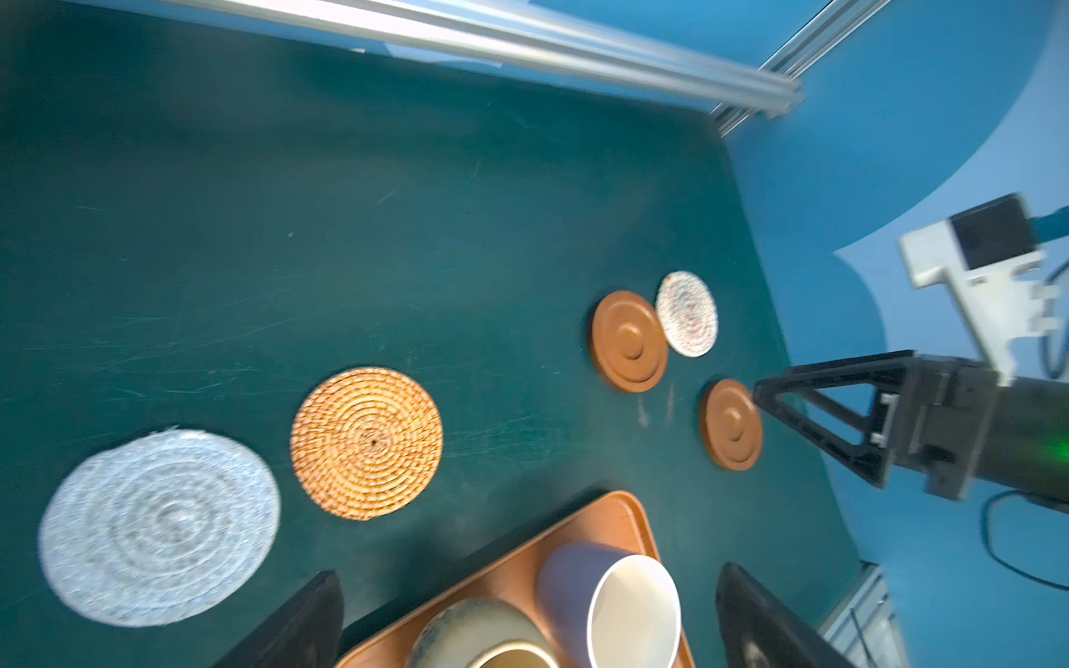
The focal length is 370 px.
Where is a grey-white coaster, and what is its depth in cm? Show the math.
Pixel: (157, 532)
Opposite edges: (128, 444), (192, 615)
Span in pixels = √((192 - 128)² + (615 - 444)²) = 183 px
Real span ≈ 10.3 cm
Distance from the camera = focal length × real span / span in pixels = 370 × 10.3 / 183 = 20.8 cm
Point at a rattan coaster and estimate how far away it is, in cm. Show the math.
Pixel: (365, 437)
Opposite edges: (331, 377), (402, 506)
Span in pixels = √((402 - 331)² + (506 - 377)²) = 147 px
Real span ≈ 10.5 cm
Distance from the camera = focal length × real span / span in pixels = 370 × 10.5 / 147 = 26.4 cm
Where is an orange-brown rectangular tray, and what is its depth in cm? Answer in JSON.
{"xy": [610, 522], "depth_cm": 37.3}
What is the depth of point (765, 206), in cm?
57.7
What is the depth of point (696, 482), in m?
0.44
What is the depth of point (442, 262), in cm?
33.8
